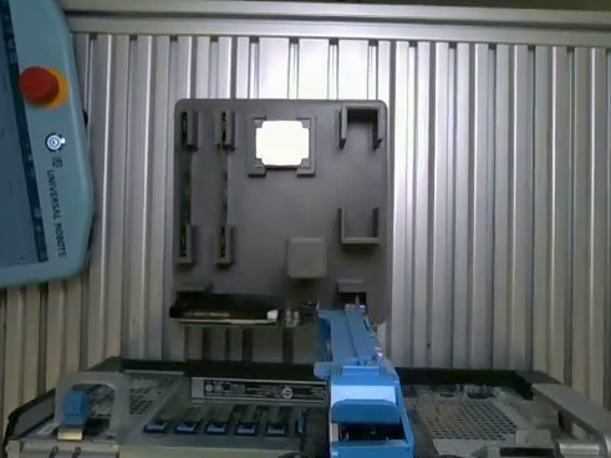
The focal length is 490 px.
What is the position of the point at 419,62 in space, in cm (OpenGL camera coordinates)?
(11.3, 16.4, -48.1)

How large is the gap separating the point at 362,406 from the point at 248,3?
463mm

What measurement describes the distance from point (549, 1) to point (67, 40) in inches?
51.94

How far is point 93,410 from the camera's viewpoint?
346mm

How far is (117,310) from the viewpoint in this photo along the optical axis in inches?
18.70

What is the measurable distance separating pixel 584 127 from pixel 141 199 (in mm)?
443

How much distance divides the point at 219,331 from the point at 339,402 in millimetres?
379

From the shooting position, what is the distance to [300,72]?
48.2 centimetres

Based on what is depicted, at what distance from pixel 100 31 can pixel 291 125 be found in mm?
213

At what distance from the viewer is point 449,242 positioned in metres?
0.475

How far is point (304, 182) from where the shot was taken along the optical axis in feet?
1.544

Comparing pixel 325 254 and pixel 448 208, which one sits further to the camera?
pixel 448 208

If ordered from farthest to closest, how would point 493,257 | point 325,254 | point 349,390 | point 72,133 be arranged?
point 493,257
point 72,133
point 325,254
point 349,390

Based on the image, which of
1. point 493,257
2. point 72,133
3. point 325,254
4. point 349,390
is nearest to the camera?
point 349,390

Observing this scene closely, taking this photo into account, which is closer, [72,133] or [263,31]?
[72,133]

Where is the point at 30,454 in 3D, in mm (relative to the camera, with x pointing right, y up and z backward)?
(-172, -142, -308)

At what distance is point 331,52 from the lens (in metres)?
0.485

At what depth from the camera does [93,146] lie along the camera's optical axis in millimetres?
483

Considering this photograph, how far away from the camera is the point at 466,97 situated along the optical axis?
479 mm

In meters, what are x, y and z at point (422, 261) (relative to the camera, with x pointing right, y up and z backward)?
(0.114, -0.032, -0.473)

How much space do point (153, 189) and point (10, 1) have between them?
205 millimetres

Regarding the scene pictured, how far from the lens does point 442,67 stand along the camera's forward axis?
48.1cm

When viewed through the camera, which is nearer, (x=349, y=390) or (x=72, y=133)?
(x=349, y=390)
